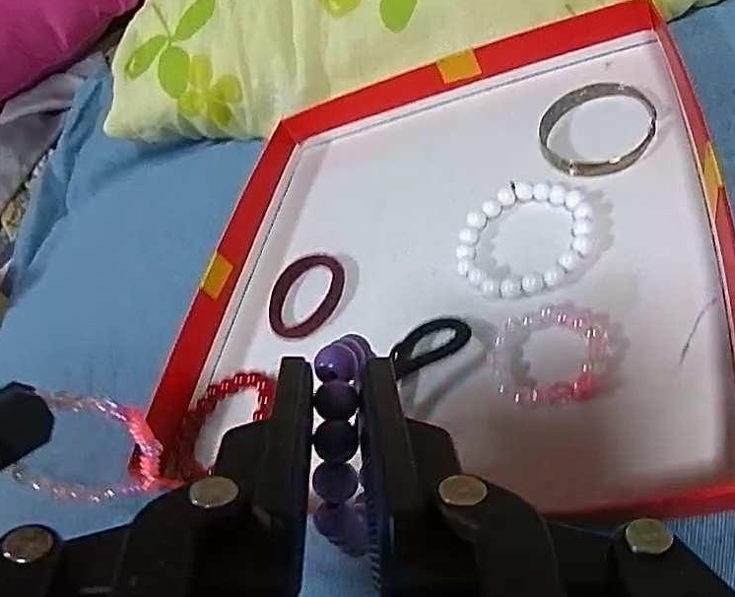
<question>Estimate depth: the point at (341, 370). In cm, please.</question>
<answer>13.2</answer>
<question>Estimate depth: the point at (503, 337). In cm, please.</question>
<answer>24.3</answer>
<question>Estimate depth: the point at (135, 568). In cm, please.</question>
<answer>6.6</answer>
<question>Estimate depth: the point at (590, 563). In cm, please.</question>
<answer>7.2</answer>
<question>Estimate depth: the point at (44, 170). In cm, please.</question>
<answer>64.7</answer>
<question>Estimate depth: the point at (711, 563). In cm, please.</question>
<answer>15.5</answer>
